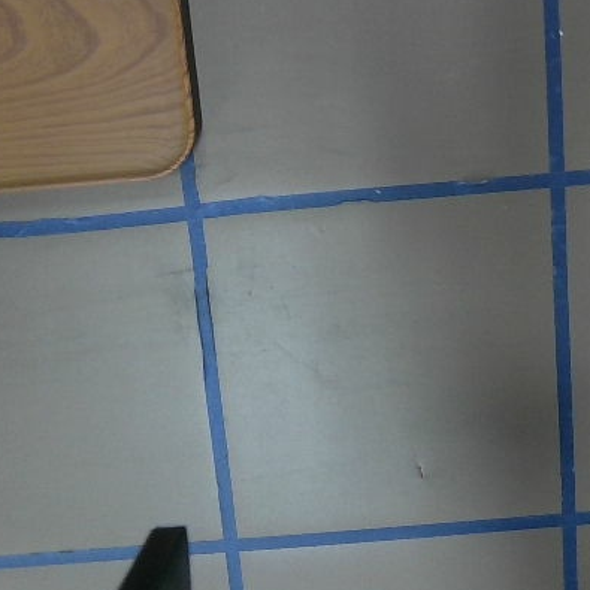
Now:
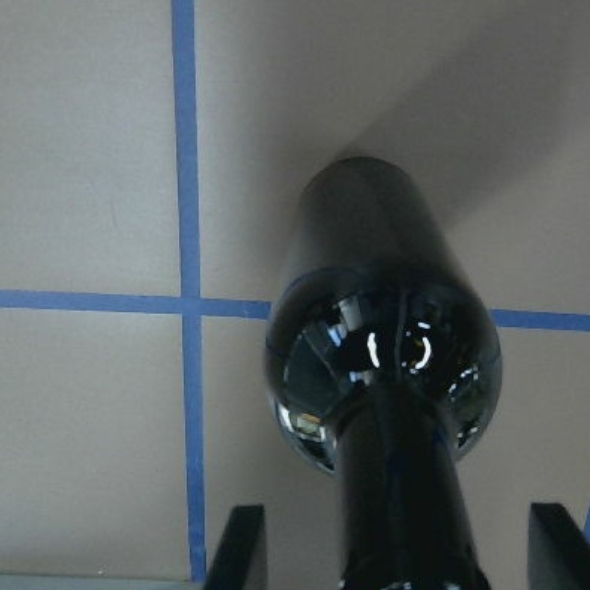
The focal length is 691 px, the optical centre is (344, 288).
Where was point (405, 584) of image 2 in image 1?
out of view
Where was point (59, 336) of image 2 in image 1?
[470, 555]
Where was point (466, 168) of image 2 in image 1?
out of view
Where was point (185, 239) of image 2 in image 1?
[564, 471]
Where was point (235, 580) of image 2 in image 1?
on the gripper
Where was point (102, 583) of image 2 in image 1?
out of view
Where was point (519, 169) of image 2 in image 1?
out of view
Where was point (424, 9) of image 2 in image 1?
out of view
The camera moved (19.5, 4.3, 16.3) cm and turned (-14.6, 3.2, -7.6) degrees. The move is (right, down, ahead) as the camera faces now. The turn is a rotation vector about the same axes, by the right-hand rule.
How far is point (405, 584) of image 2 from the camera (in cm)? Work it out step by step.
Match in image 1: out of view, so can't triangulate
Depth ≈ 11.8 cm
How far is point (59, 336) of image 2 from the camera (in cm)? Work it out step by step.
Match in image 1: (470, 555)
Lens distortion: small
With the camera's turn undone = (470, 555) rotated by (14.6, -3.2, 7.6) degrees = (401, 377)
Disparity in x = 401 - 59 = 342 px
Pixels from centre = 401 - 344 = 57 px
Depth = (focal length · move right - pixels from centre · move ahead) / disparity = (691 · 19.5 - 57 · 16.3) / 342 = (13474.5 - 929.1) / 342 = 12545.4 / 342 = 36.7 cm
